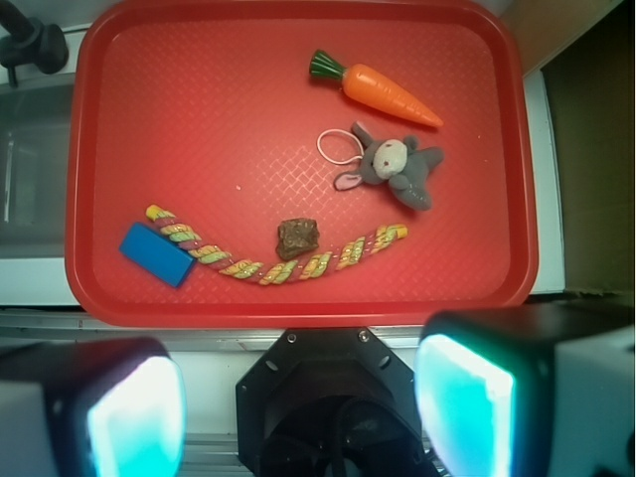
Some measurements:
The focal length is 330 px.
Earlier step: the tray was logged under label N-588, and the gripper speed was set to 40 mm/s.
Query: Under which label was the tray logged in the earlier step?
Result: N-588
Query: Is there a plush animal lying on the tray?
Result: Yes, there is.
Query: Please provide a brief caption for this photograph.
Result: Assorted small objects on a tray
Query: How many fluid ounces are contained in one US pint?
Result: 16 fluid ounces
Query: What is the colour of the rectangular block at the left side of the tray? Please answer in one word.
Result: Blue
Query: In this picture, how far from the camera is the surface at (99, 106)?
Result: 289 mm
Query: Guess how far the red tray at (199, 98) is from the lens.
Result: 293 mm
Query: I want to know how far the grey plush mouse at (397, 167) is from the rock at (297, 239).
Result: 98 mm
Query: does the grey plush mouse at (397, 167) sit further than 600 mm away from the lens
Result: no
